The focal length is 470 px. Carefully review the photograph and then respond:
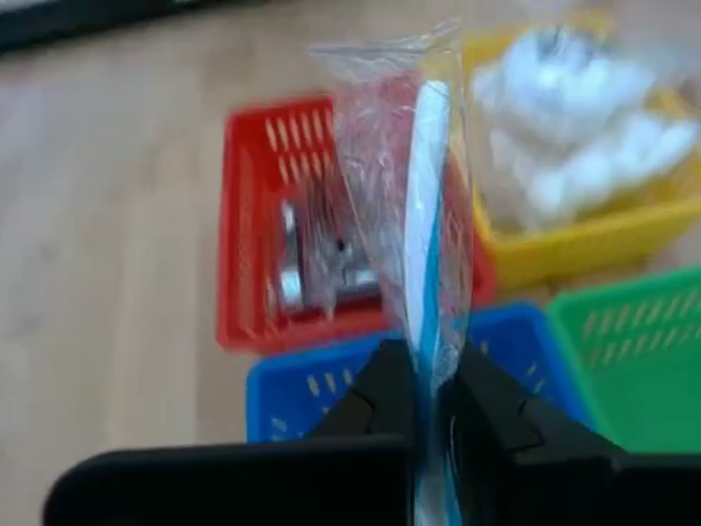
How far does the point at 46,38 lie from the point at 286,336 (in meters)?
0.485

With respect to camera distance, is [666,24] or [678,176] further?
[666,24]

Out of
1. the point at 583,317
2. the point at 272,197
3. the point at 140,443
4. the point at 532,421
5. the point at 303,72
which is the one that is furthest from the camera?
the point at 303,72

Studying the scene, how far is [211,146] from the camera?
0.359 m

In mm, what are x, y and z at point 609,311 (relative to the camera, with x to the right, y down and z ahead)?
(102, 19, 179)

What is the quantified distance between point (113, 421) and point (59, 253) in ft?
0.443

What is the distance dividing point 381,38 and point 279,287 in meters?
0.264

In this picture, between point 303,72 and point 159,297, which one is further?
point 303,72

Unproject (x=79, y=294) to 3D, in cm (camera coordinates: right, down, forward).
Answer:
(-16.4, 1.9, 29.8)

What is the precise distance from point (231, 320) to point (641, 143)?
0.201 metres

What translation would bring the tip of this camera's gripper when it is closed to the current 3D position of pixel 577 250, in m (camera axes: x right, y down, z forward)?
(0.084, -0.026, 0.096)

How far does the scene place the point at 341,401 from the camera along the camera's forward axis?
2.88 inches

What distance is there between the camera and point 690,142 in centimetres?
20.5

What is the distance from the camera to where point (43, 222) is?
0.342 metres

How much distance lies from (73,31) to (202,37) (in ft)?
0.460

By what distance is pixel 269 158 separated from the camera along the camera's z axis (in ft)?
0.961

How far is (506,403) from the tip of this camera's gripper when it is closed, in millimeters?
39

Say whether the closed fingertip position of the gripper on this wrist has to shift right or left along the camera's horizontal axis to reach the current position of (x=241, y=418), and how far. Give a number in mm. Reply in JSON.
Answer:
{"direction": "left", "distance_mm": 71}

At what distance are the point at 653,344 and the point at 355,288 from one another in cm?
13.9

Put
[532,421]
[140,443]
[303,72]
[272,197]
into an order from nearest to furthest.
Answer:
[532,421], [140,443], [272,197], [303,72]

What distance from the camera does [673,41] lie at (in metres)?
0.337

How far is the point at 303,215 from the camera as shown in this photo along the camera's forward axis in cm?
27.6

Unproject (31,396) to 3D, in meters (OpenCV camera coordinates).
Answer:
(-0.170, 0.072, 0.263)

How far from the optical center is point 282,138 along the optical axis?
28.8 centimetres

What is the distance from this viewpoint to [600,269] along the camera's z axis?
0.236 meters

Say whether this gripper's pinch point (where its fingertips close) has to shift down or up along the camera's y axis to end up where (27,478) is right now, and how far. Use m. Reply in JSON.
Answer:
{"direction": "down", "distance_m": 0.084}
